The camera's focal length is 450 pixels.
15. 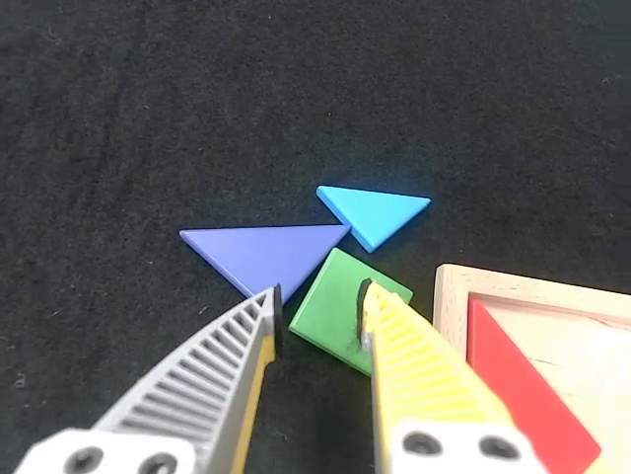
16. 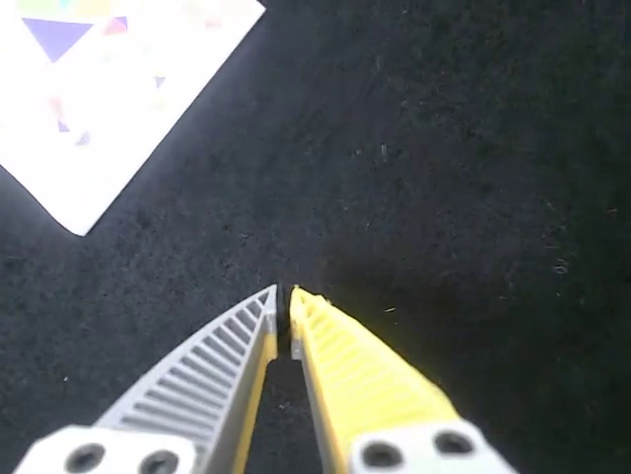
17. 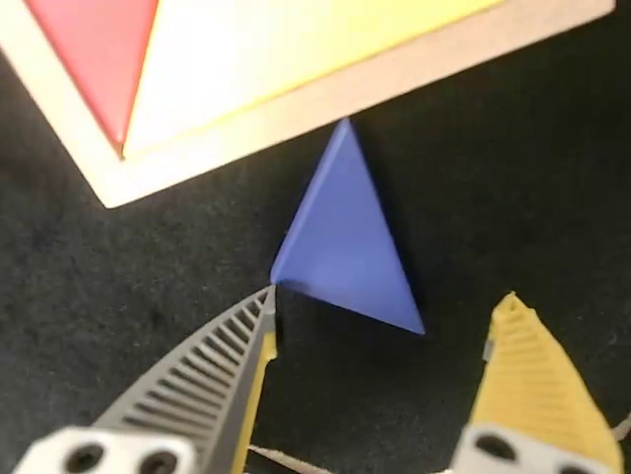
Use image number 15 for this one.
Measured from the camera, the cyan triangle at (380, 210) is 0.183 m away.
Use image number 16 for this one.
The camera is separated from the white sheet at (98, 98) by 0.155 m.
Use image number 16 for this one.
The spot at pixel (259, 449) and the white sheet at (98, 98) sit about 0.133 m from each other.
